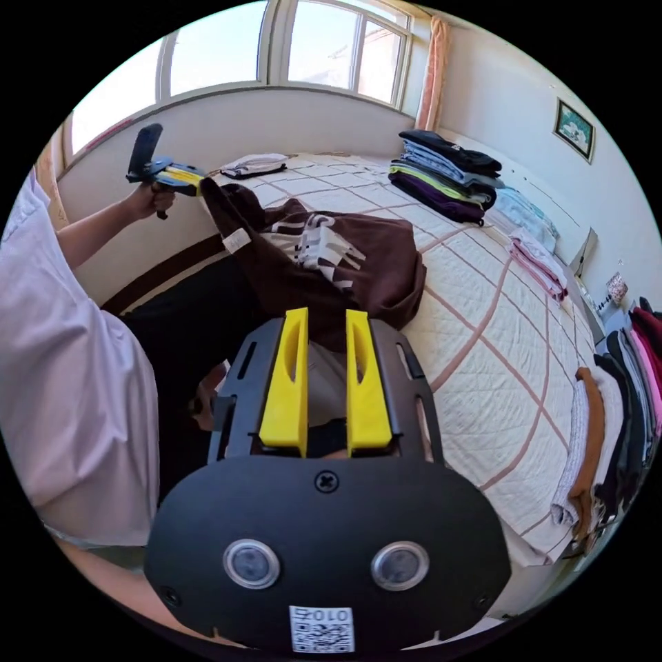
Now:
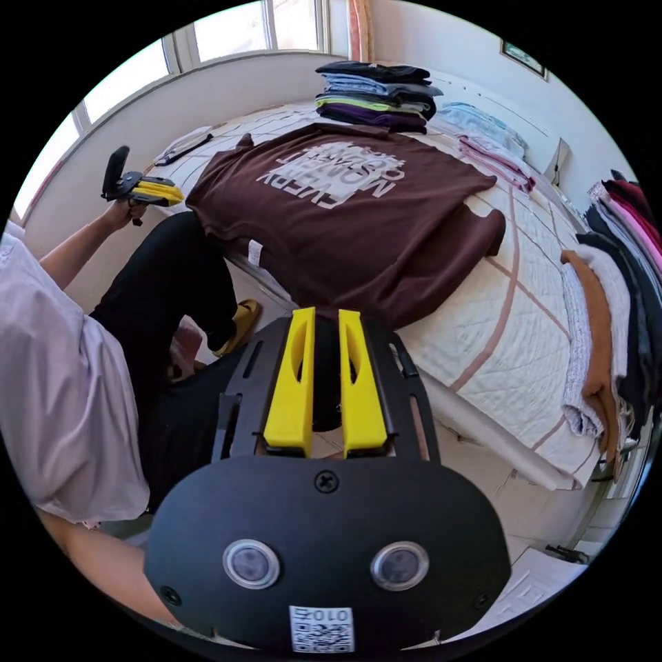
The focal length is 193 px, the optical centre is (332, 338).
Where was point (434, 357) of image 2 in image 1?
[472, 468]
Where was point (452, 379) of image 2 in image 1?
[479, 484]
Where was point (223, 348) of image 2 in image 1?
hidden
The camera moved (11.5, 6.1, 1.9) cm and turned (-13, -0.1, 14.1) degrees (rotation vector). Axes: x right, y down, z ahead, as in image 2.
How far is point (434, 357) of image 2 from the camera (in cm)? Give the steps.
Same point in image 1: (472, 468)
Lens distortion: too large to triangulate
Depth ≈ 20.5 cm
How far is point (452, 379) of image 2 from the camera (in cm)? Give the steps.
Same point in image 1: (479, 484)
Lens distortion: too large to triangulate
Depth ≈ 20.0 cm
